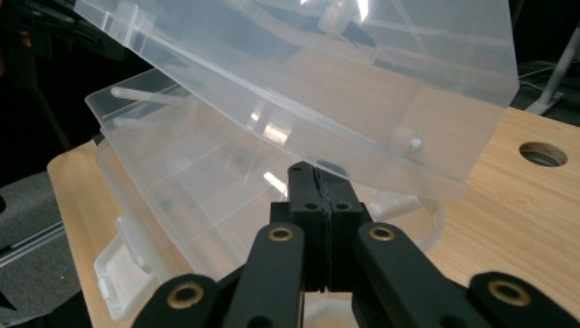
(1) How distant is the surface at (516,239) from the surface at (550,36)?
1. 197.3 centimetres 2. 391.4 centimetres 3. 277.9 centimetres
Solution: 1.
(2) Which one is deeper in the image, the surface at (103,265) or the surface at (81,308)?
1. the surface at (81,308) 2. the surface at (103,265)
Solution: 1.
(3) In this image, which is closer: the surface at (516,239) or the surface at (357,224)?
1. the surface at (516,239) 2. the surface at (357,224)
Solution: 2.
(4) Could you estimate how far the surface at (320,222) is from the camera?
1. 16.8 centimetres 2. 7.9 centimetres
Solution: 2.
